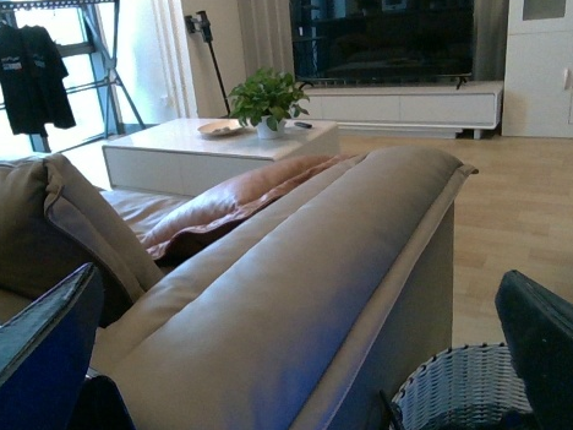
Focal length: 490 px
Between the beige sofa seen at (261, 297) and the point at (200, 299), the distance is 0.077 m.
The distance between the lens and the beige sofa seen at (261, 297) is 0.567 m.
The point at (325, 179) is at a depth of 0.991 m.
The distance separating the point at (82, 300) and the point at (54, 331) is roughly 0.010 m.
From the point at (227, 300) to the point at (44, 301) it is 0.491 m.
